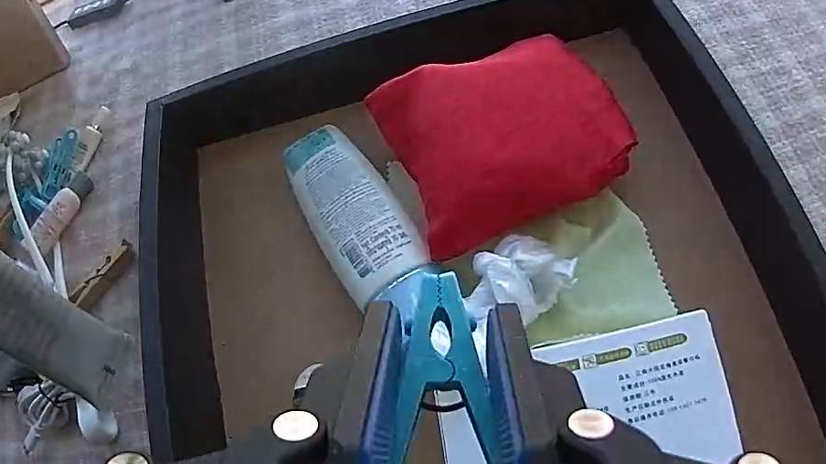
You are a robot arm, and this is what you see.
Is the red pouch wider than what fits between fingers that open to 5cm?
yes

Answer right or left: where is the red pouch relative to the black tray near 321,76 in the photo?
right

